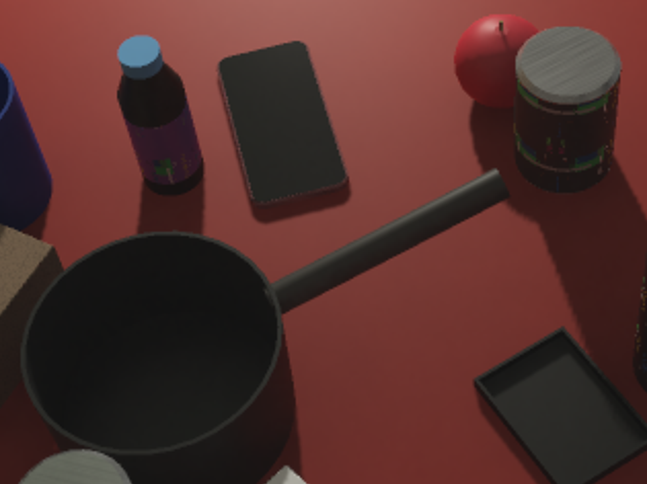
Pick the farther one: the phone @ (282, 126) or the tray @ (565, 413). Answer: The phone
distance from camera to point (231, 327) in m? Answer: About 1.073 metres
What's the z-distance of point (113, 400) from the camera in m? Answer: About 1.047 metres
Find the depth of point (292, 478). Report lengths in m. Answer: About 0.926 metres
